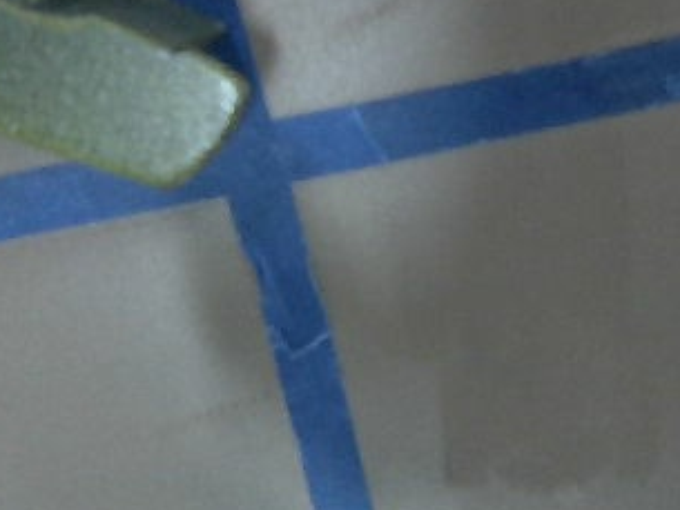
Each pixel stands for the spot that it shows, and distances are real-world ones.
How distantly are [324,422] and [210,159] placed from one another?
0.169 ft

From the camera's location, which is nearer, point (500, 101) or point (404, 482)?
point (500, 101)

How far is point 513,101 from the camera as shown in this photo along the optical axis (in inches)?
6.11

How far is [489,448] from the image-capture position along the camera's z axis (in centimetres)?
17.3

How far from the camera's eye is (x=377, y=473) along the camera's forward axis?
17.6 centimetres

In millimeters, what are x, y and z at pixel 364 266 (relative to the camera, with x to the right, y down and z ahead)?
(4, 2, 165)

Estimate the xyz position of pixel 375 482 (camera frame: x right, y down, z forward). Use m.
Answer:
(0.006, 0.039, 0.177)

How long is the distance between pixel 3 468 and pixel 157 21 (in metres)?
0.085

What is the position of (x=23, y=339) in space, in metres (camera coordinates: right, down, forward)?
(-0.050, 0.014, 0.175)

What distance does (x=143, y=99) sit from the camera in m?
0.140

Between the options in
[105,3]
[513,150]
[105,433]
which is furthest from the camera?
[105,433]

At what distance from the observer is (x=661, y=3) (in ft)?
0.488

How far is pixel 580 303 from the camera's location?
0.164 metres

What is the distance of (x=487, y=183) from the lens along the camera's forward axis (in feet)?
0.523

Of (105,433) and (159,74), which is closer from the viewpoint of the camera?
(159,74)

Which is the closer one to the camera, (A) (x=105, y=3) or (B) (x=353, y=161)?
(A) (x=105, y=3)

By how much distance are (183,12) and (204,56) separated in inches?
0.63

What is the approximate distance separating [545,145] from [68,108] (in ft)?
0.225

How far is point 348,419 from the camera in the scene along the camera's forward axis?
174 mm

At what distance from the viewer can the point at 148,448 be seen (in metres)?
0.179

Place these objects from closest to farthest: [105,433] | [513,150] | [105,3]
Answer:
[105,3]
[513,150]
[105,433]

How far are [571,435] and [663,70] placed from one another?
0.062 meters
